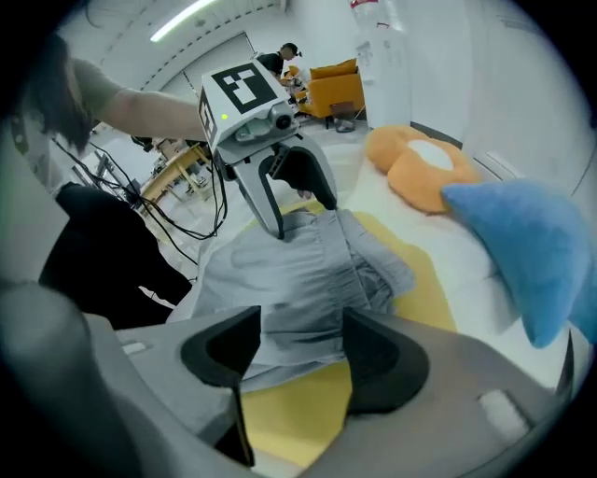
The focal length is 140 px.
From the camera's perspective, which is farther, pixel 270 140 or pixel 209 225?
pixel 209 225

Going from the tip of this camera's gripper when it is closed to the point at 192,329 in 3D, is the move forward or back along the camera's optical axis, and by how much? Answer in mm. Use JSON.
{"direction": "back", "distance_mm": 61}

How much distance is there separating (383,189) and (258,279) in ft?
0.933

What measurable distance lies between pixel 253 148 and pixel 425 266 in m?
0.233

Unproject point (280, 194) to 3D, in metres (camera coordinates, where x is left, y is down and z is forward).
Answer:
(0.045, -0.103, 0.307)

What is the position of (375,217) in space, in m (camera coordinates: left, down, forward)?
(-0.133, -0.041, 0.230)

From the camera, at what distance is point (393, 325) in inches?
2.02

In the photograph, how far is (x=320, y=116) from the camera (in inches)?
44.56

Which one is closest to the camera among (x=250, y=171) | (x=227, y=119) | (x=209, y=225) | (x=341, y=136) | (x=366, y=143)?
(x=227, y=119)

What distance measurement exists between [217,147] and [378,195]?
0.904ft

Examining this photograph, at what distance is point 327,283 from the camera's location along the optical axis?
116mm

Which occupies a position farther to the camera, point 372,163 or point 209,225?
point 209,225

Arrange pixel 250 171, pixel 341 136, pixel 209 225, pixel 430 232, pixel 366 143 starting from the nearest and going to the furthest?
1. pixel 250 171
2. pixel 430 232
3. pixel 366 143
4. pixel 209 225
5. pixel 341 136

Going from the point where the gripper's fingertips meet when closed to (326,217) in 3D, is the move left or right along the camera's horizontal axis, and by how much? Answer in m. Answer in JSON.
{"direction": "right", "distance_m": 0.040}

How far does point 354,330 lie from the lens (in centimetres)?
6.8

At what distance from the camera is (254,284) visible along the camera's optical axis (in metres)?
0.133

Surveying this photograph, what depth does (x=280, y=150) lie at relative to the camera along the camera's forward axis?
146mm

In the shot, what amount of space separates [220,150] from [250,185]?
0.156 ft

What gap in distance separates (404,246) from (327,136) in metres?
1.344

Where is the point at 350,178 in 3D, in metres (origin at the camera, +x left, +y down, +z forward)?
(-0.117, -0.144, 0.304)

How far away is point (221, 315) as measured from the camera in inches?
2.56

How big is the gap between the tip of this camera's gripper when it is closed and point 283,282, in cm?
2.5

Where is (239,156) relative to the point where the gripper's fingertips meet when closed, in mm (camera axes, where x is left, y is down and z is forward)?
(54, -137, 16)

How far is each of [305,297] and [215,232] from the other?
0.338 metres

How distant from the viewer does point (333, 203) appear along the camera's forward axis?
18.0 cm

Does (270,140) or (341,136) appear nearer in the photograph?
(270,140)

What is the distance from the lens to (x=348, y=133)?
103.1cm
